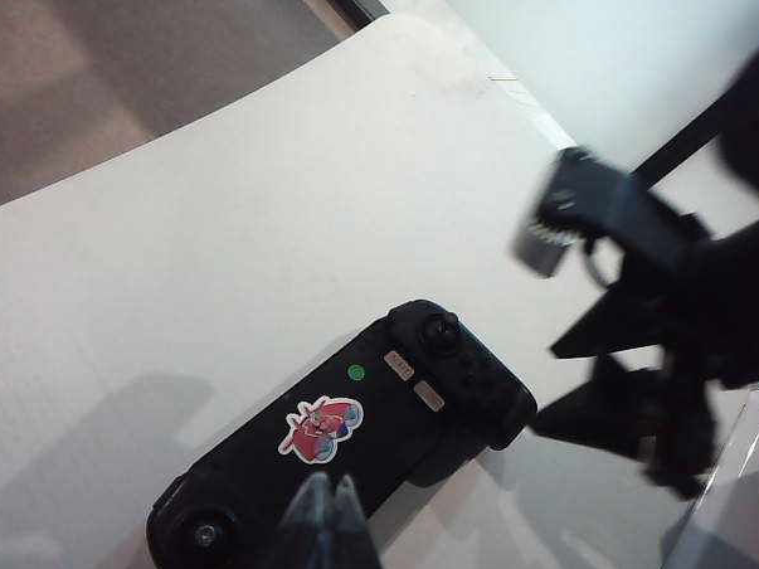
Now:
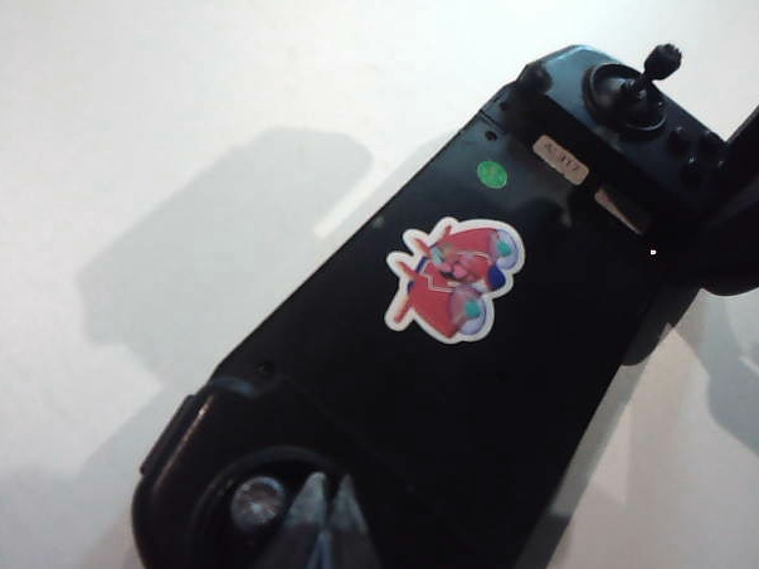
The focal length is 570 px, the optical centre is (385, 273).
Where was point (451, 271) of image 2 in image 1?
[319, 425]
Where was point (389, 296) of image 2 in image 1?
[283, 436]
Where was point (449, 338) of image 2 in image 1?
[309, 461]
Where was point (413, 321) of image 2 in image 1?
[292, 450]
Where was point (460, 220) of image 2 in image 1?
[331, 398]
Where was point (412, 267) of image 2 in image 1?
[298, 422]
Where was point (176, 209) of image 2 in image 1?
[189, 372]
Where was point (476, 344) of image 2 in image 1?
[323, 465]
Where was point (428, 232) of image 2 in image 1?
[312, 403]
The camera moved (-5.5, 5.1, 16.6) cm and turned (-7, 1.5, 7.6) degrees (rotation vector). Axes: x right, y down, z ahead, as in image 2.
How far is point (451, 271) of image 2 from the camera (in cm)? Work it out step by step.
Match in image 1: (319, 425)
Lens distortion: small
Corrected for the turn = (319, 425) rotated by (7, -1.5, -7.6) degrees = (321, 361)
Parallax in x = 321 - 451 = -130 px
Pixels from centre = 321 - 385 = -64 px
Depth = (focal length * move right - pixels from centre * move ahead) / parallax = (570 * (-5.5) - (-64) * 16.6) / (-130) = (-3135 - (-1062.4)) / (-130) = -2072.6 / (-130) = 15.9 cm
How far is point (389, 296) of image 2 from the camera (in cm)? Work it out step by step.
Match in image 1: (283, 436)
Lens distortion: small
Corrected for the turn = (283, 436) rotated by (7, -1.5, -7.6) degrees = (288, 376)
Parallax in x = 288 - 389 = -101 px
Pixels from centre = 288 - 385 = -97 px
Depth = (focal length * move right - pixels from centre * move ahead) / parallax = (570 * (-5.5) - (-97) * 16.6) / (-101) = (-3135 - (-1610.2)) / (-101) = -1524.8 / (-101) = 15.1 cm
